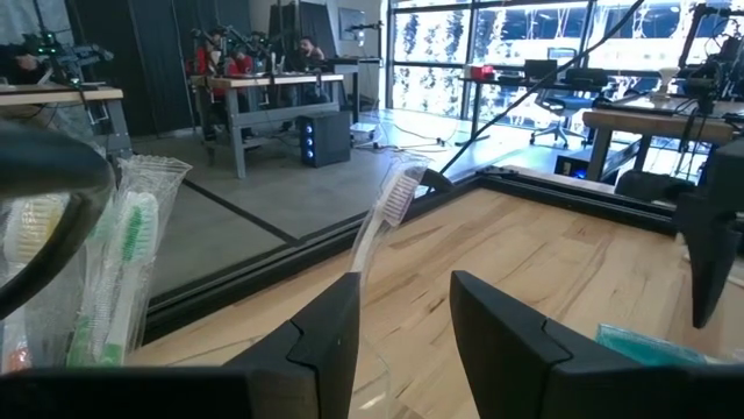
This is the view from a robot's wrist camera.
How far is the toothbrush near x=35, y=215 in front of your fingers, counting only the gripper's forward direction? 4.9 centimeters
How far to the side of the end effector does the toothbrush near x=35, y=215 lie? left 15.2 centimeters
